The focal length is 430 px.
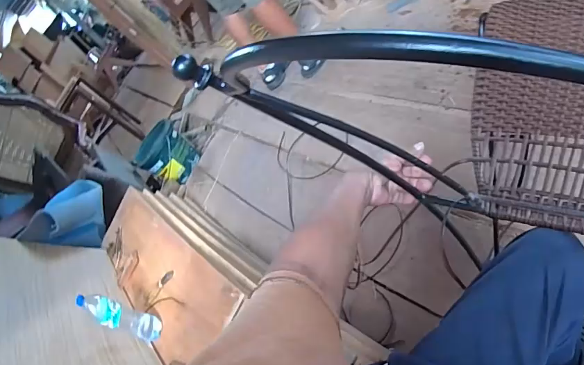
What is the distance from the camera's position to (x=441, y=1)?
151.7cm

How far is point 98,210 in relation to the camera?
5.627 ft

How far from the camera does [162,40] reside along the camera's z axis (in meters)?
2.852

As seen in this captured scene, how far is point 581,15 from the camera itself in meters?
0.529

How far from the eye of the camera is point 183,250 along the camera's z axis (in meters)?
1.257

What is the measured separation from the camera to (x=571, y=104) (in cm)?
49.3

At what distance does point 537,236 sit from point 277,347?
37.7cm

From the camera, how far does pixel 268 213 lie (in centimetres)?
160.2

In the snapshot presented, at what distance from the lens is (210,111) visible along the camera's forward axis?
2.509 metres

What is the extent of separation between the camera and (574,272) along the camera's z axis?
43.6 centimetres

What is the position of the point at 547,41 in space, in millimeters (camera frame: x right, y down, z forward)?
(389, -225, 553)

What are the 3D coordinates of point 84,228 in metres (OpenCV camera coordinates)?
(-0.916, 0.196, 1.683)

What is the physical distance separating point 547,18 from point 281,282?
1.939ft

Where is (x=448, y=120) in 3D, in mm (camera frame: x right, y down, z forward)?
(482, -193, 1249)
